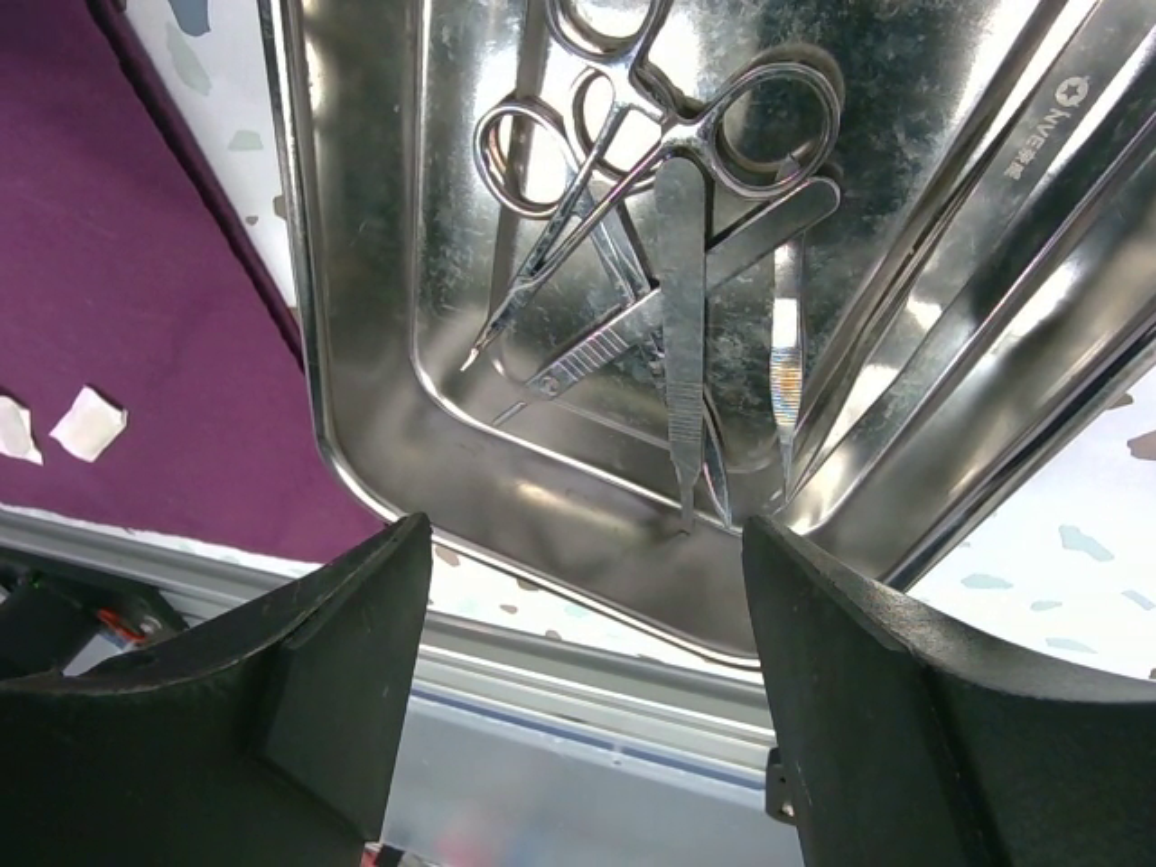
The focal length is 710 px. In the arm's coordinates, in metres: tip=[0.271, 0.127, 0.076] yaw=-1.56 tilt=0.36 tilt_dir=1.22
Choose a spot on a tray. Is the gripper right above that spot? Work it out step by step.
Tray: at (564, 497)
Going straight down, the gripper lands at: (660, 368)
Gap right in the image ~ -0.031 m
Gap up in the image ~ -0.065 m
Image right, in the arm's axes = (cos(yaw), sin(yaw)) = (cos(-1.56), sin(-1.56)) = (0.011, -1.000)
Image up, in the arm's axes = (-sin(yaw), cos(yaw)) = (1.000, 0.011)
Move = gap right * image right + gap up * image up = -0.031 * (0.011, -1.000) + (-0.065) * (1.000, 0.011) = (-0.065, 0.030) m
New position = tip + move = (0.271, 0.127) + (-0.065, 0.030) = (0.206, 0.157) m
Length of the move = sqrt((-0.065)**2 + 0.030**2) = 0.072 m
Lined up (within 0.02 m)? 0.072 >= 0.02, so no
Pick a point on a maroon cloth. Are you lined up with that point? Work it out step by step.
Maroon cloth: at (130, 298)
Going straight down, the gripper lands at: (660, 368)
Gap right in the image ~ -0.202 m
Gap up in the image ~ -0.023 m, after correcting for the viewing angle (in raw pixels, the point is above the landing spot)
Image right, in the arm's axes = (cos(yaw), sin(yaw)) = (cos(-1.56), sin(-1.56)) = (0.011, -1.000)
Image up, in the arm's axes = (-sin(yaw), cos(yaw)) = (1.000, 0.011)
Move = gap right * image right + gap up * image up = -0.202 * (0.011, -1.000) + (-0.023) * (1.000, 0.011) = (-0.025, 0.202) m
New position = tip + move = (0.271, 0.127) + (-0.025, 0.202) = (0.246, 0.329) m
Length of the move = sqrt((-0.025)**2 + 0.202**2) = 0.204 m
Lined up (within 0.02 m)? 0.204 >= 0.02, so no
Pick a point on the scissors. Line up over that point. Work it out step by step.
Scissors: at (640, 89)
Going straight down, the gripper lands at: (660, 368)
Gap right in the image ~ -0.009 m
Gap up in the image ~ 0.069 m
Image right, in the arm's axes = (cos(yaw), sin(yaw)) = (cos(-1.56), sin(-1.56)) = (0.011, -1.000)
Image up, in the arm's axes = (-sin(yaw), cos(yaw)) = (1.000, 0.011)
Move = gap right * image right + gap up * image up = -0.009 * (0.011, -1.000) + 0.069 * (1.000, 0.011) = (0.069, 0.010) m
New position = tip + move = (0.271, 0.127) + (0.069, 0.010) = (0.340, 0.137) m
Length of the move = sqrt(0.069**2 + 0.010**2) = 0.070 m
Lined up to begin with (within 0.02 m)? 0.070 >= 0.02, so no
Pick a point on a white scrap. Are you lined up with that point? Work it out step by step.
White scrap: at (94, 423)
Going straight down, the gripper lands at: (660, 368)
Gap right in the image ~ -0.275 m
Gap up in the image ~ -0.108 m
Image right, in the arm's axes = (cos(yaw), sin(yaw)) = (cos(-1.56), sin(-1.56)) = (0.011, -1.000)
Image up, in the arm's axes = (-sin(yaw), cos(yaw)) = (1.000, 0.011)
Move = gap right * image right + gap up * image up = -0.275 * (0.011, -1.000) + (-0.108) * (1.000, 0.011) = (-0.111, 0.274) m
New position = tip + move = (0.271, 0.127) + (-0.111, 0.274) = (0.160, 0.401) m
Length of the move = sqrt((-0.111)**2 + 0.274**2) = 0.296 m
Lined up (within 0.02 m)? 0.296 >= 0.02, so no
